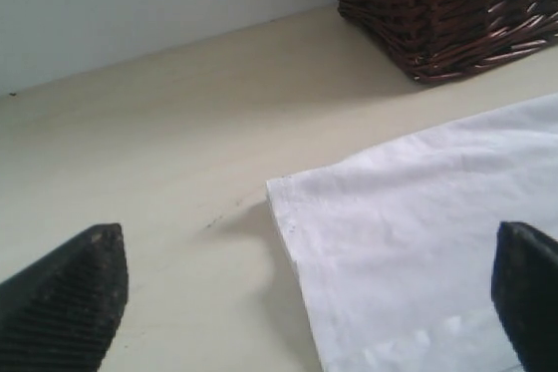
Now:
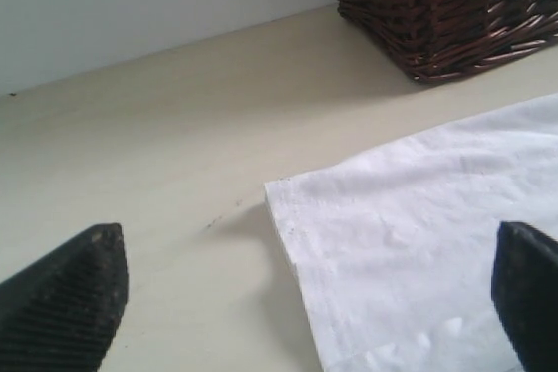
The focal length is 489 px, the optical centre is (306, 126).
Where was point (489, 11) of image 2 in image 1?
[490, 11]
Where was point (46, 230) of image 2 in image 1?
[47, 229]
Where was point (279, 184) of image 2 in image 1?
[280, 181]
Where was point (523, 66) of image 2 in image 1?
[524, 66]
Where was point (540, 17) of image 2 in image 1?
[541, 17]
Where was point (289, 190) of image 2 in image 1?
[290, 188]
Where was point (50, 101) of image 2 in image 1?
[51, 100]
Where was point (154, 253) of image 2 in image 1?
[155, 251]
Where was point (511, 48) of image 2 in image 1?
[511, 48]
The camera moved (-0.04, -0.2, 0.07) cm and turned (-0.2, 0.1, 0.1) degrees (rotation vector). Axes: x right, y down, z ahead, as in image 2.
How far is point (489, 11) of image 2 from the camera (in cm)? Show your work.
In image 1: (490, 11)
Lens distortion: small
With the camera's turn undone = (490, 11) rotated by (0.2, -0.1, -0.1) degrees = (489, 9)
Shift in y = 9 - 11 = -2 px, too small to triangulate
Depth by eye ≈ 43.9 cm
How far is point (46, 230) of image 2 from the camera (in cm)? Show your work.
In image 1: (47, 229)
Lens distortion: small
With the camera's turn undone = (47, 229) rotated by (0.2, -0.1, -0.1) degrees = (46, 228)
Shift in y = 228 - 230 = -2 px, too small to triangulate
Depth by eye ≈ 40.5 cm
